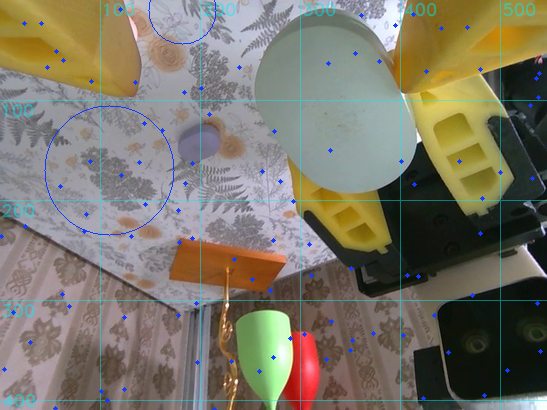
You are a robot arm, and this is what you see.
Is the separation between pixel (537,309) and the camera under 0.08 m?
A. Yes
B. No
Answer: B
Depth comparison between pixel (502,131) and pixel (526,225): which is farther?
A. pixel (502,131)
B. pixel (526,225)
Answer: B
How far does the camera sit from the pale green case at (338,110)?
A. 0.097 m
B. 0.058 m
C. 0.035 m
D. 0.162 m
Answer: A
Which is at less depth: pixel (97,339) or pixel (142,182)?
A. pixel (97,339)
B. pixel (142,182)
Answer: B
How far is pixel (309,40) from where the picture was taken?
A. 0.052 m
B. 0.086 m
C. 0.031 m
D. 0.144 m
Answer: B
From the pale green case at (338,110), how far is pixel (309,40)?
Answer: 0.021 m.
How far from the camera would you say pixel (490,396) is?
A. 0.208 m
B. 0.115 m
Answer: B
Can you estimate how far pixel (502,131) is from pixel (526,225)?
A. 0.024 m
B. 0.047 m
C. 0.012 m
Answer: B
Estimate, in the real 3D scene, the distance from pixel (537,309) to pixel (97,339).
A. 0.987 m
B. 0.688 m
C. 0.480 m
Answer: B
